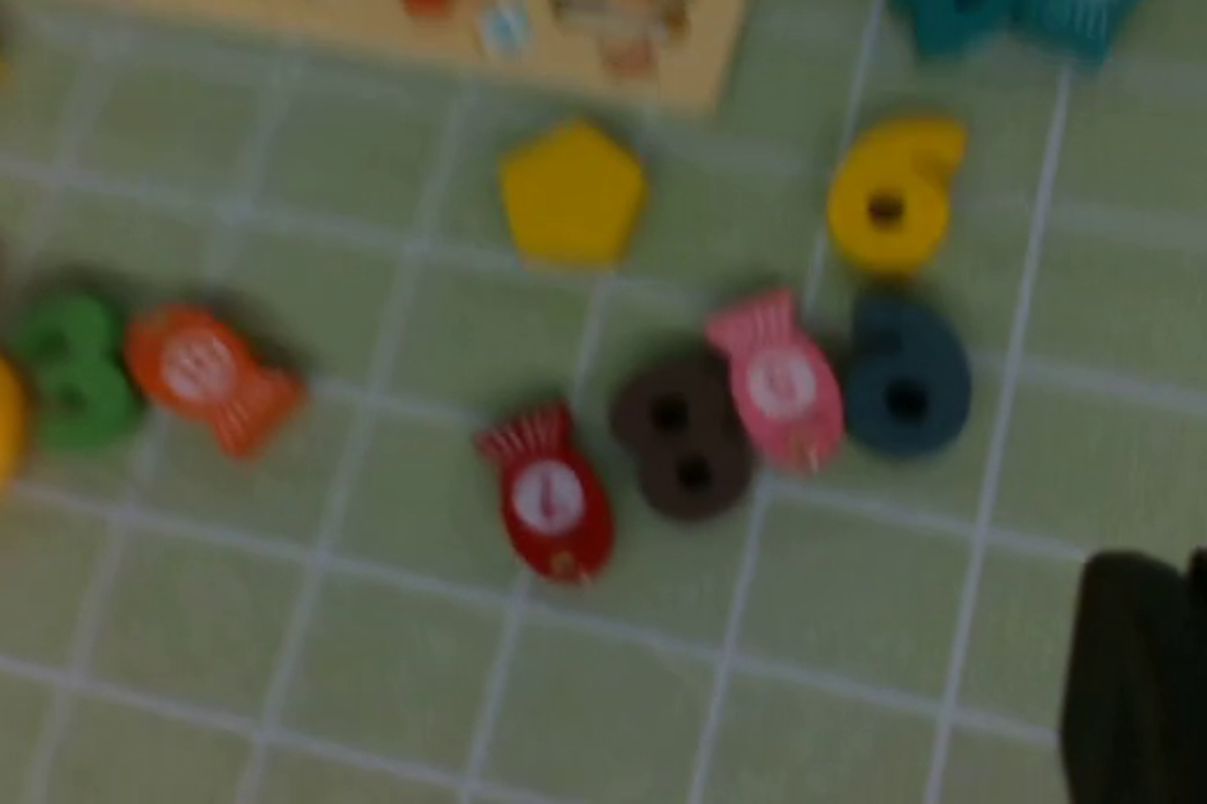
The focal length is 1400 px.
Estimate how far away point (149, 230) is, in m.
0.377
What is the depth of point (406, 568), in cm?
34.6
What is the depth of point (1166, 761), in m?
0.082
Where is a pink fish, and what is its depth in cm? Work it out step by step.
Pixel: (781, 378)
Edge pixels: (746, 302), (816, 466)
Apparent span = sqrt((816 - 746)^2 + (466 - 302)^2) = 178 px
Real span ≈ 4.4 cm
Distance from the camera = focal length * real span / apparent span = 1400 * 4.4 / 178 = 34.6 cm
